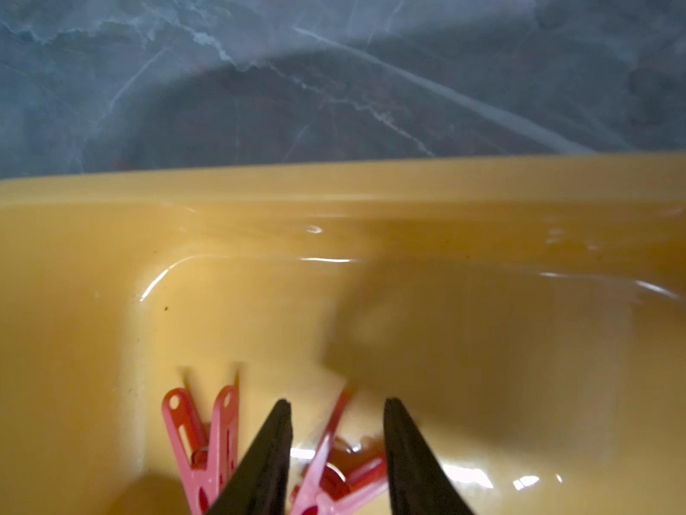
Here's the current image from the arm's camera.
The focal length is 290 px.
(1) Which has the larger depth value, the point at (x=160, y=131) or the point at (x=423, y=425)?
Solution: the point at (x=160, y=131)
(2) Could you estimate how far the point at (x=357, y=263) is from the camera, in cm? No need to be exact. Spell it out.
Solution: eleven centimetres
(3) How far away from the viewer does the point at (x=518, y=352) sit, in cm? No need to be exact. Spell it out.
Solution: ten centimetres
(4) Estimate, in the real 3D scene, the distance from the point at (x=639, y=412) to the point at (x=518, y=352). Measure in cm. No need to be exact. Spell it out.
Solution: four centimetres
